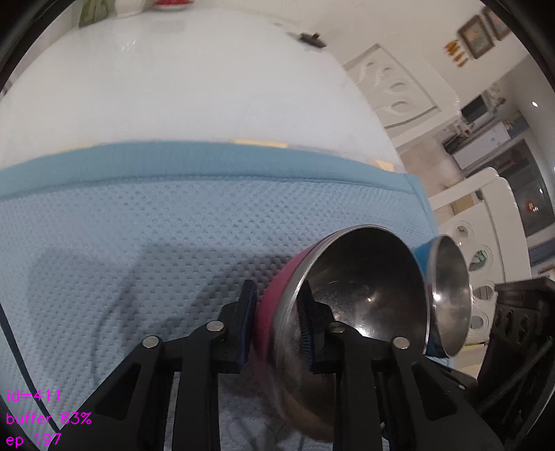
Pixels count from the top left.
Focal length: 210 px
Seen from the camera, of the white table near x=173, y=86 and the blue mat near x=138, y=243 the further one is the white table.
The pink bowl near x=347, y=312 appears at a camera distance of 15.2 cm.
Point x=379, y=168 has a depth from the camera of 25.3 cm.
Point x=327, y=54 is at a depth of 40.9 cm.
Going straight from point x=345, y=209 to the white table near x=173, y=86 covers 23.0 cm.
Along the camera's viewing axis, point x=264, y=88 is 23.5 cm out.
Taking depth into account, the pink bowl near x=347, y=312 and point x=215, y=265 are 10.5 cm apart.
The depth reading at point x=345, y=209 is 19.8 cm.
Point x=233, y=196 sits 15.7 cm from the camera.
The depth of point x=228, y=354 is 6.8 cm.
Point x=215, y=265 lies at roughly 13.7 cm from the camera.
